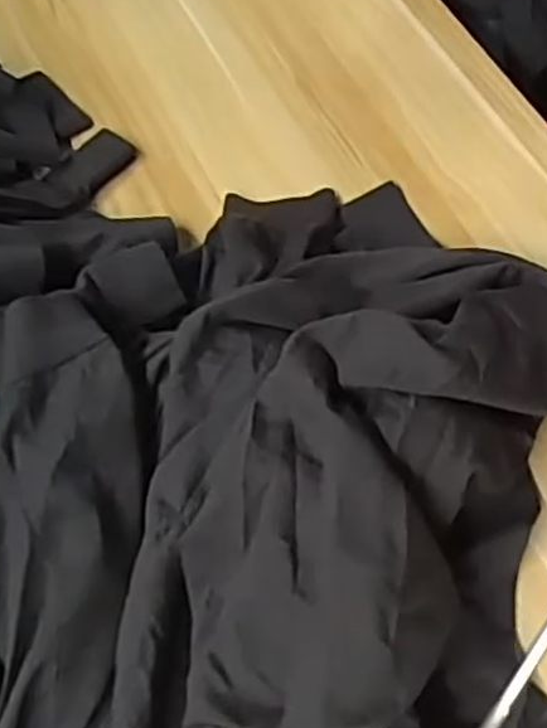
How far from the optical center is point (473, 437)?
452 mm

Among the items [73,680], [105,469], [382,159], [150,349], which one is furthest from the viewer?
[382,159]

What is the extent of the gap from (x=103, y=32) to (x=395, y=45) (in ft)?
0.868

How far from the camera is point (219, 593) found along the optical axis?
1.429ft

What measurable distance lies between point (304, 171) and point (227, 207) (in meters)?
0.066

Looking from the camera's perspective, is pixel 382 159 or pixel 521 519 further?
pixel 382 159

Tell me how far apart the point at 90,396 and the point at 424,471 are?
7.68 inches

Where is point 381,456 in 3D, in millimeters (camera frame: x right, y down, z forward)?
(58, 49, 433)

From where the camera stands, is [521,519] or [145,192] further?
[145,192]

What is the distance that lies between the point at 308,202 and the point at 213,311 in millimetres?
178

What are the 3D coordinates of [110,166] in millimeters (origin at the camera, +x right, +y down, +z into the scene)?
(-126, -157, 689)

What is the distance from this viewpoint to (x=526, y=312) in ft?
1.681

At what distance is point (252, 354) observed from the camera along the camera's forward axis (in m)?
0.495

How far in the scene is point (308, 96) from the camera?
0.706m

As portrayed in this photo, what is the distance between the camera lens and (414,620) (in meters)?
0.417

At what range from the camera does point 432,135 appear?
656 mm

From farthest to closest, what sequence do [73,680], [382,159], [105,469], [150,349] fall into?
[382,159] → [150,349] → [105,469] → [73,680]

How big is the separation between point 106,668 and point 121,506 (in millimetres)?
85

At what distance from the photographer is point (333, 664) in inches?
15.95

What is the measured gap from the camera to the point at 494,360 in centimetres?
46.6

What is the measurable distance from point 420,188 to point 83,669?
41.3 centimetres

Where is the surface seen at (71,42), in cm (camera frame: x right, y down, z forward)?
(-17.6, -28.8, 78.2)

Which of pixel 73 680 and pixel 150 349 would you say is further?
pixel 150 349
